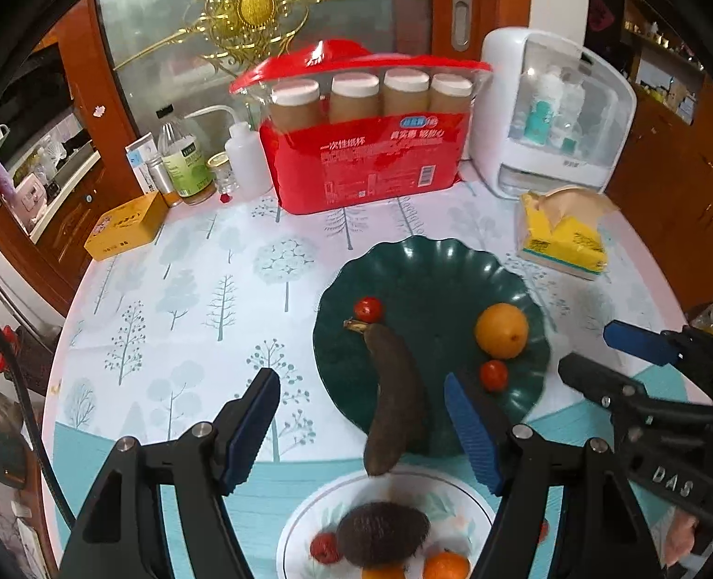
Can you estimate how far the dark avocado at pixel (383, 534) is from point (544, 291)? Report lengths in cm. Leave out the unit. (Use 'n/a' if it's out of view.)
32.5
How far is the blackened banana from where the picture was taken? Report lengths in cm. Leave out the unit. (Use 'n/a' if it's out of view.)
20.5
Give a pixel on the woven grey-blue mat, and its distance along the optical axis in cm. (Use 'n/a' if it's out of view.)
n/a
What is the distance between the camera and point (392, 480)? Report lengths in cm. Leave out the unit.
20.8
What is the direct line distance between point (494, 192) and point (576, 188)? Report lengths in cm. Leave out the unit.
17.6
Note to self: check how much farther point (159, 94) is from the camera than the white patterned plate at pixel (472, 501). Report lengths in cm. Leave out the unit. (Use 'n/a' if it's out of view.)
17.1
Is a yellow box in the frame? Answer yes or no.
yes
